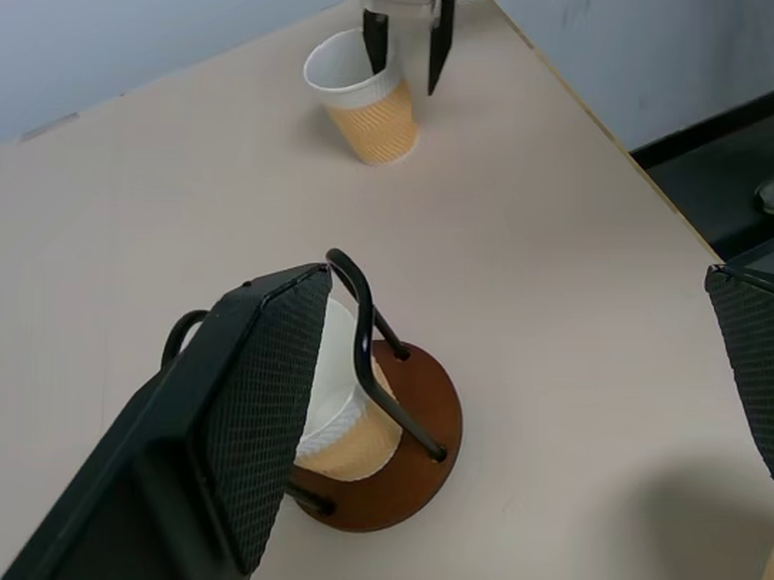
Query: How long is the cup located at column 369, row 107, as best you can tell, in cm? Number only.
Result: 10.1
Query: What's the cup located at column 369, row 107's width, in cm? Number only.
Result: 5.9
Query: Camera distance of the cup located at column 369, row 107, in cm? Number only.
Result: 39.3
